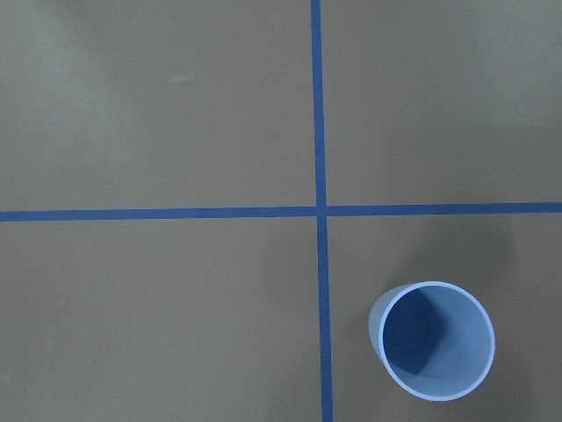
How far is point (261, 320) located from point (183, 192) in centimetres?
14.5

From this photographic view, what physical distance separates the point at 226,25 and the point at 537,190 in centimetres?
35.3

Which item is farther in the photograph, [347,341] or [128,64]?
[128,64]

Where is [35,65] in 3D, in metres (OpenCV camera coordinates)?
(-0.257, -0.155, 0.426)

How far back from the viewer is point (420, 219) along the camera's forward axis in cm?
39.4

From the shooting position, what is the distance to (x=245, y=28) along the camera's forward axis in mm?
426

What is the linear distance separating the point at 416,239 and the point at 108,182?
30.7 centimetres

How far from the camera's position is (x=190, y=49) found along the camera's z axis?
0.424m

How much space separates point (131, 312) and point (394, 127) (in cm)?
31.3

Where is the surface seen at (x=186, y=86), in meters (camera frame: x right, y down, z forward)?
(-0.097, -0.130, 0.419)

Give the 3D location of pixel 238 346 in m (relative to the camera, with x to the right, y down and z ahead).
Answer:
(-0.040, 0.125, 0.382)

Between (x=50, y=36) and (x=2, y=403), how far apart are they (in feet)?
1.213

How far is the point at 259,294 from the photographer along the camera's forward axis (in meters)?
0.388

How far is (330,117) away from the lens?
1.348ft

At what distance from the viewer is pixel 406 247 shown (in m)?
0.391

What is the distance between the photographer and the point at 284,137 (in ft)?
1.341

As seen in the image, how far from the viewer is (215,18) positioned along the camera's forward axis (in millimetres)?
429

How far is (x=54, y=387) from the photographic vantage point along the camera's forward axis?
381mm

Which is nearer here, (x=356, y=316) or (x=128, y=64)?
(x=356, y=316)

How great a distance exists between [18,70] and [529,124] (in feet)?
1.725

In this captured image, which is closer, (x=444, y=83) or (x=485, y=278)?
(x=485, y=278)
